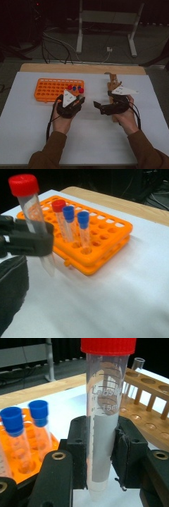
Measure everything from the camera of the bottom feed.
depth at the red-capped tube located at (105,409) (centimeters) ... 6.8
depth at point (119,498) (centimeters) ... 19.3
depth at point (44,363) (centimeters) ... 219.2
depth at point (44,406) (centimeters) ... 13.8
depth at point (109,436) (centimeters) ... 7.7
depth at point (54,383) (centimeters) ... 47.0
